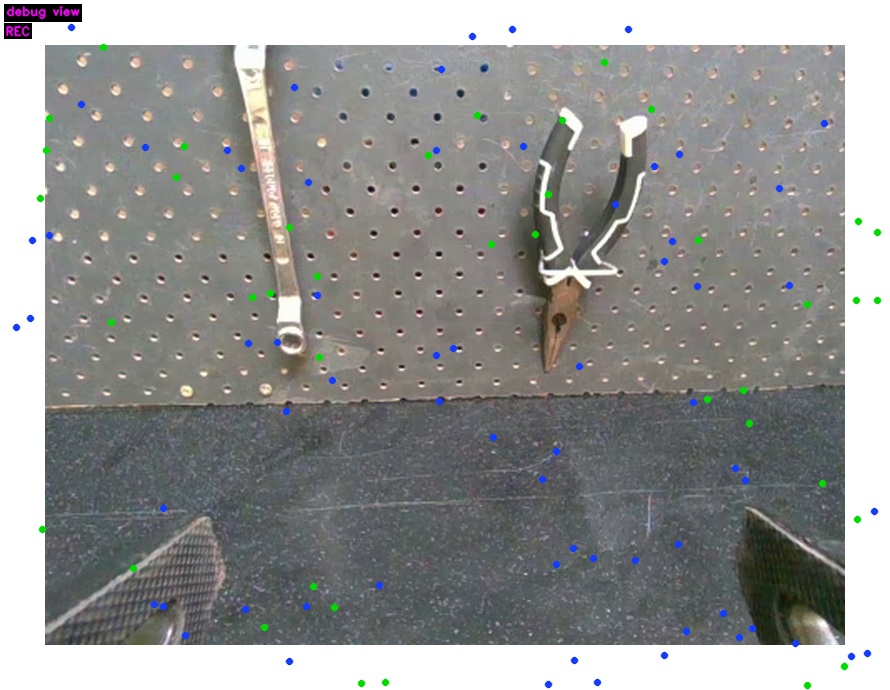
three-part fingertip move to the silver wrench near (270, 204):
5 inches to the left, 0 inches up, 9 inches forward.
